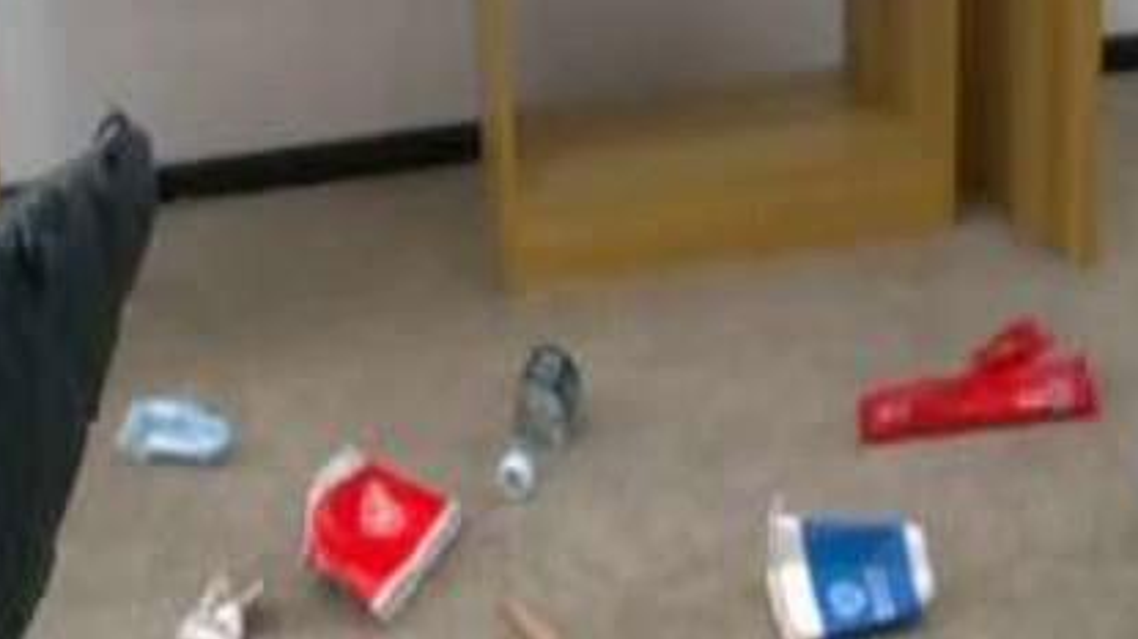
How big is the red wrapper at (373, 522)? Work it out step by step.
Physical span ≈ 11.1 cm
Edges: (332, 579), (407, 477)
Apparent span = sqrt((407 - 332)^2 + (579 - 477)^2) = 127 px
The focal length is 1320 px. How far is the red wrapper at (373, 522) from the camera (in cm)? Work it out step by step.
Depth = focal length * physical span / apparent span = 1320 * 11.1 / 127 = 115.4 cm
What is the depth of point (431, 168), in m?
2.03
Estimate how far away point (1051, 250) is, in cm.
160.3
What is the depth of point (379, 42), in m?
2.01
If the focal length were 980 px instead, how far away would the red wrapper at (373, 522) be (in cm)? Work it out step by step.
Depth = focal length * physical span / apparent span = 980 * 11.1 / 127 = 85.7 cm
